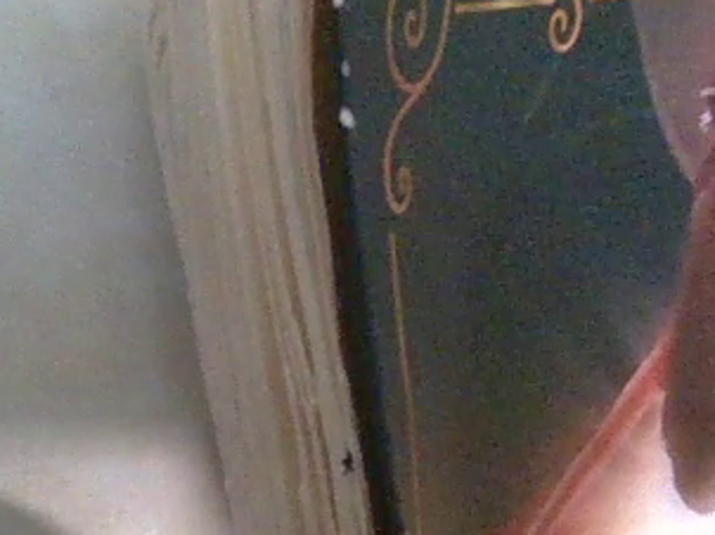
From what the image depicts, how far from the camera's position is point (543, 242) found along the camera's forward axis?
0.298 ft

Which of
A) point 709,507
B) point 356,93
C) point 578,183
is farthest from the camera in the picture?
point 709,507

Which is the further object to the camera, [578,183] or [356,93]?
[578,183]

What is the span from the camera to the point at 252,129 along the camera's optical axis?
77 mm

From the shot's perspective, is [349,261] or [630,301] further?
[630,301]

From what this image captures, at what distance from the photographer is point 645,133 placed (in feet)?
0.325

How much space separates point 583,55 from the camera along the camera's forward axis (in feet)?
0.300

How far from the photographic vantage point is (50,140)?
82mm

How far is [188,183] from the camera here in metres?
0.083

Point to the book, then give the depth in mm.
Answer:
[640, 292], 103 mm

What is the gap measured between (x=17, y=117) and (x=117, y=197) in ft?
0.036

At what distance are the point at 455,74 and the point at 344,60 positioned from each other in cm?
1.3

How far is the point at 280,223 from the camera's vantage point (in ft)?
0.256

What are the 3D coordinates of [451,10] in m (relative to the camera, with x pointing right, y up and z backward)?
(0.008, 0.021, -0.079)

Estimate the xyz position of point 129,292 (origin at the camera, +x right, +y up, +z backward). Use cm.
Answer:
(-2.1, -0.2, -8.8)

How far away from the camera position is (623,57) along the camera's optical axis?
0.312 ft

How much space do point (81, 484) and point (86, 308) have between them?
0.017 m
